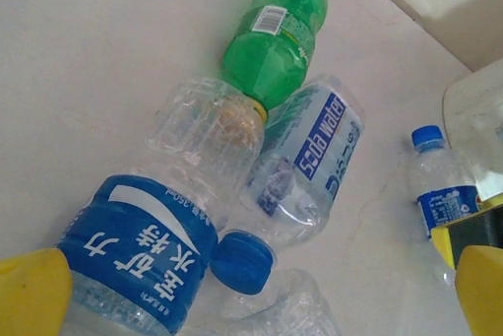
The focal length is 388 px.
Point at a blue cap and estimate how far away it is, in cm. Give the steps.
Pixel: (242, 262)
Endpoints: (228, 285), (257, 238)
Span in pixels = √((257 - 228)² + (285 - 238)²) = 55 px
Actual span ≈ 3.0 cm
Depth = focal length × actual span / span in pixels = 388 × 3.0 / 55 = 21.2 cm
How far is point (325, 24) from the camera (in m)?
0.41
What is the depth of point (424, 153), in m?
0.41
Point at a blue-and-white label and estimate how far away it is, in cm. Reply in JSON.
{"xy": [309, 159], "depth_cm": 23.3}
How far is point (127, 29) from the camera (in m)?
0.25
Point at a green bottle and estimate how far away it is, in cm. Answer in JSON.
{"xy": [274, 35], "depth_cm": 25.6}
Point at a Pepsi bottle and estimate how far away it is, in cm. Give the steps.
Pixel: (441, 193)
Endpoints: (409, 188), (467, 166)
Span in pixels = √((467 - 409)² + (188 - 166)²) = 62 px
Actual span ≈ 6.3 cm
Depth = focal length × actual span / span in pixels = 388 × 6.3 / 62 = 39.4 cm
